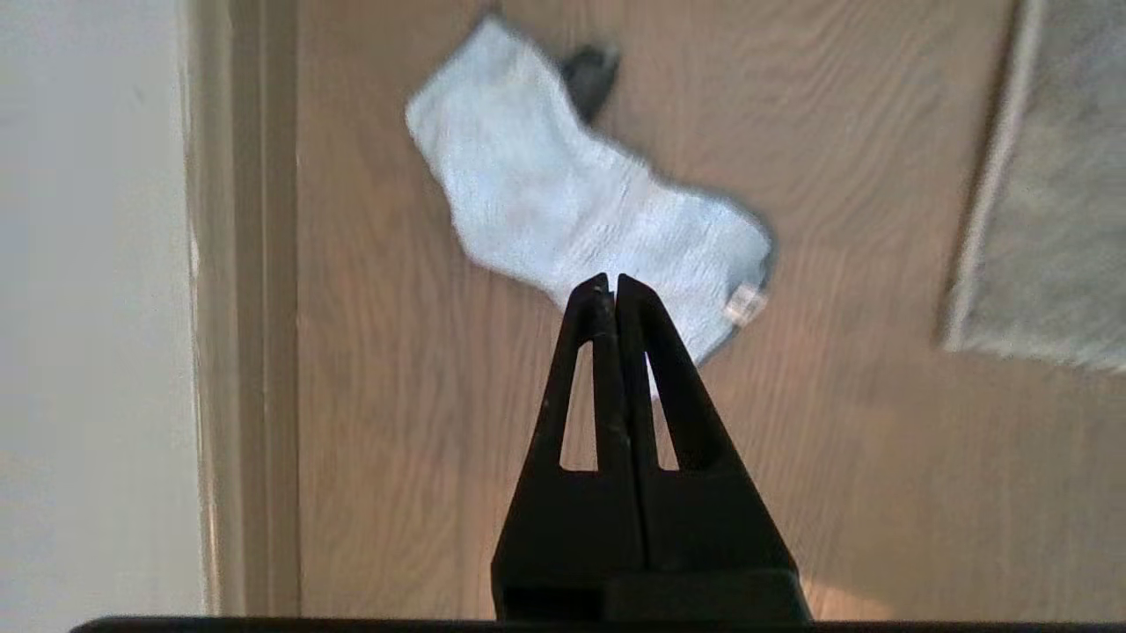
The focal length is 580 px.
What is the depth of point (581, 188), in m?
0.305
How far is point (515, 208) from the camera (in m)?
0.311
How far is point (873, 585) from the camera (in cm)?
37.5
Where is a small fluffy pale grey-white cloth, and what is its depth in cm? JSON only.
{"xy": [568, 214], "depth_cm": 30.9}
